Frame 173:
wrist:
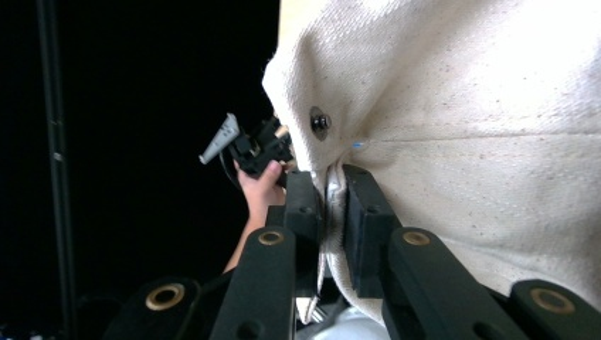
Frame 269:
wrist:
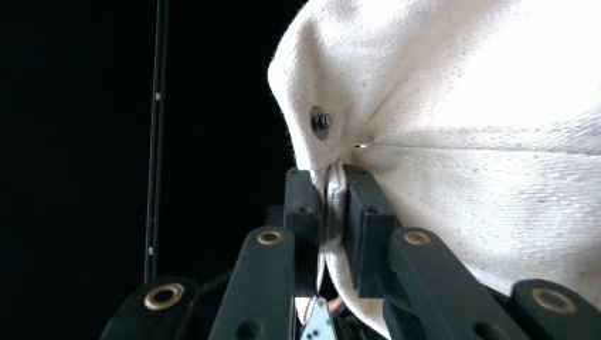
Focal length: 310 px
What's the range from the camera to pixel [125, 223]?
roughly 1.040 m
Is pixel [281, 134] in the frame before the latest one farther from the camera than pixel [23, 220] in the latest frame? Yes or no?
no
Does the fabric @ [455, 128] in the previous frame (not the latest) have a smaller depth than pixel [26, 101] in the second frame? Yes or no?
yes
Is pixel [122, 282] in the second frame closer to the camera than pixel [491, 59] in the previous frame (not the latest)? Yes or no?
no
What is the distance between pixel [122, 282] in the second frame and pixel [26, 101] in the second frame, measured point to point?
roughly 0.645 m
